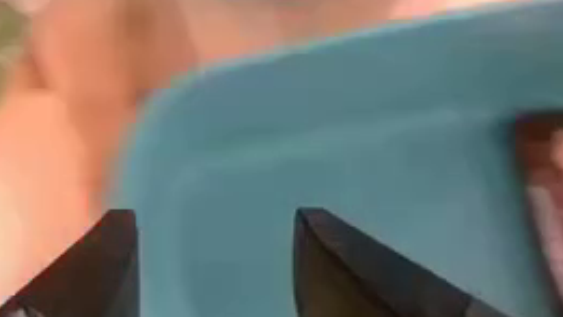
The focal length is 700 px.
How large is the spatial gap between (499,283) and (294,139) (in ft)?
0.297

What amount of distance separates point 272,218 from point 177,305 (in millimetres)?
45

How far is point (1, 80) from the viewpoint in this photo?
242 mm

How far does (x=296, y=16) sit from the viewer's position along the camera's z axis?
0.895 feet

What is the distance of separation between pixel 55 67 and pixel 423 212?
0.145 meters

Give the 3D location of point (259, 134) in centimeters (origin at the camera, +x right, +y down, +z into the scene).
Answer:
(-0.8, -0.8, 25.0)

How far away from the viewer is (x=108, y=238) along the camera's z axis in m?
0.092

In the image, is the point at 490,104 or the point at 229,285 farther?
the point at 490,104

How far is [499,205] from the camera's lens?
0.276 meters

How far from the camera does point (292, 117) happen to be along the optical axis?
241mm

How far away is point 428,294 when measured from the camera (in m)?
0.082

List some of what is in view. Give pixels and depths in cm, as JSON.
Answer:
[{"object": "teal bin", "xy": [451, 113], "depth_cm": 27.3}]

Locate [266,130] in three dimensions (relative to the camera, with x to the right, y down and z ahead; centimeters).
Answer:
(-0.6, -1.0, 24.7)

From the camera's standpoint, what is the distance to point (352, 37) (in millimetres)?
190

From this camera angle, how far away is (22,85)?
247 millimetres

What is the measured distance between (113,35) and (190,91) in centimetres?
8.7

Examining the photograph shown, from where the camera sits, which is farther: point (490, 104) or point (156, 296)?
point (490, 104)
